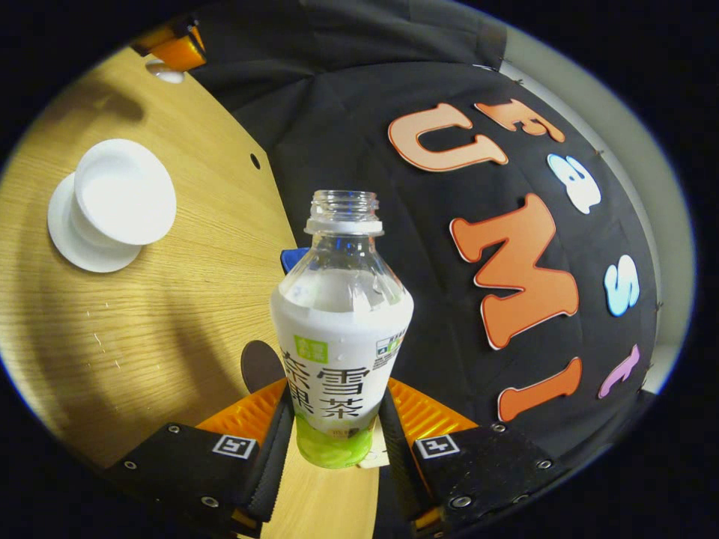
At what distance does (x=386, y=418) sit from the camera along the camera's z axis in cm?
9.8

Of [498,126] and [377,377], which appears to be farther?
[498,126]

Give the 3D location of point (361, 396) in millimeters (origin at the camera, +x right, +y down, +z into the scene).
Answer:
(2, 60, 88)

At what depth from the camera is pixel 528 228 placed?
20.00 inches

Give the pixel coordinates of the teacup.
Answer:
(123,191)

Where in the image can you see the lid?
(166, 72)

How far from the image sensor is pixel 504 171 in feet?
1.766

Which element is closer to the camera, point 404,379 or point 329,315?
point 329,315

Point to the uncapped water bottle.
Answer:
[340,329]

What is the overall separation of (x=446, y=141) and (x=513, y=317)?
0.561 meters

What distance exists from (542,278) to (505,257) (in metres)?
0.130

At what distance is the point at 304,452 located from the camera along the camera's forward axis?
0.119 meters

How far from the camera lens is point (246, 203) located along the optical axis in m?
0.444

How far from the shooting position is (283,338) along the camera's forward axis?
0.084 m

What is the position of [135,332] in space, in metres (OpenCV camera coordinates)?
(-0.193, 0.061, 0.134)

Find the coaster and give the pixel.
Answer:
[261,365]

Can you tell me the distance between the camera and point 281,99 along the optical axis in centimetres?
62.7

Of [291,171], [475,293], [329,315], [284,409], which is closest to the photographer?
[329,315]

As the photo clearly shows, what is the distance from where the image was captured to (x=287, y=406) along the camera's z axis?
101mm

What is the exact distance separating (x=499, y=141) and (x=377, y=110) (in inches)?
15.80

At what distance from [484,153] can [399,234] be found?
39.7cm
